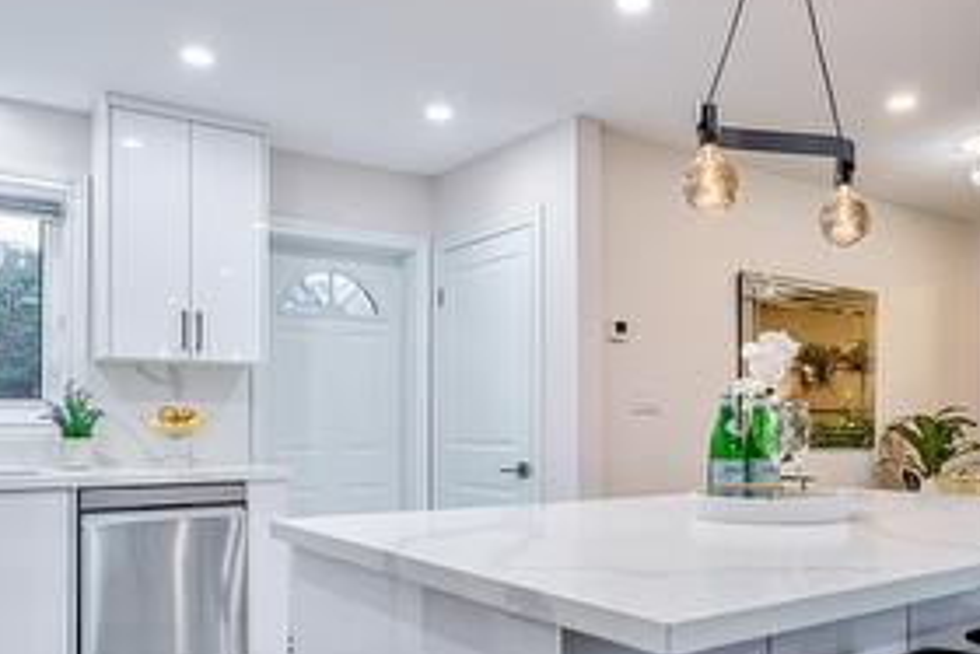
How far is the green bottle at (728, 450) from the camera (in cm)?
194.7
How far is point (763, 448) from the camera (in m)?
1.934
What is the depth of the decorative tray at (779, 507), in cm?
180.3
